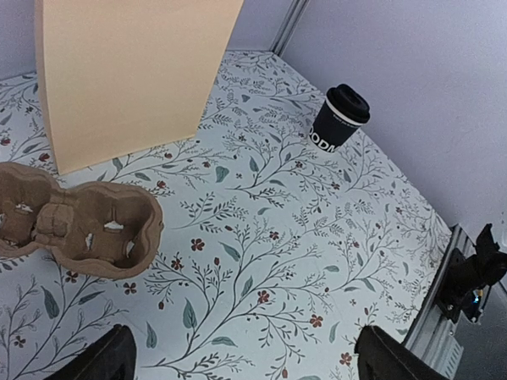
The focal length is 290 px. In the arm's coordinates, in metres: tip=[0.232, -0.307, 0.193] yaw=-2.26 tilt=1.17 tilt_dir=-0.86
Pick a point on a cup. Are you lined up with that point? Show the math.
Cup: pixel (343, 113)
Where the gripper would land if it went straight down: (171, 374)
Error right in the picture ≈ 0.206 m
Error up in the picture ≈ 0.377 m
Picture right, in the arm's axes = (cos(yaw), sin(yaw)) = (cos(-2.26), sin(-2.26)) = (-0.636, -0.772)
Picture up, in the arm's axes = (-sin(yaw), cos(yaw)) = (0.772, -0.636)
Move = error right × picture right + error up × picture up = 0.206 × (-0.636, -0.772) + 0.377 × (0.772, -0.636) = (0.160, -0.399) m
Goal = tip + move = (0.232, -0.307) + (0.160, -0.399) = (0.392, -0.706) m
Length of the move = √(0.160² + (-0.399)²) = 0.430 m
Lined up (within 0.02 m)? 0.430 ≥ 0.02, so no
